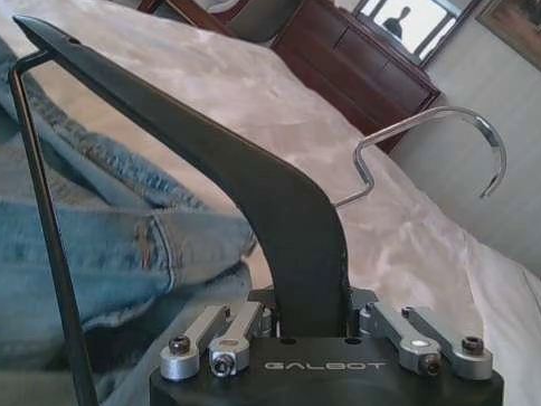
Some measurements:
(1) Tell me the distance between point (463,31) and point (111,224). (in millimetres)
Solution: Approximately 3350 mm
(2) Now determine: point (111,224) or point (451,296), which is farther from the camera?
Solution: Point (451,296)
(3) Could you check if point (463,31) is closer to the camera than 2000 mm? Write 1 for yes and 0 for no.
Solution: 0
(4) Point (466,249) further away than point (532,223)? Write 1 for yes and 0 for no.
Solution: 0
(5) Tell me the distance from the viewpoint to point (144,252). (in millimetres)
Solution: Approximately 315 mm
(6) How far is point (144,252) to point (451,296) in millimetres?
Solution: Approximately 736 mm
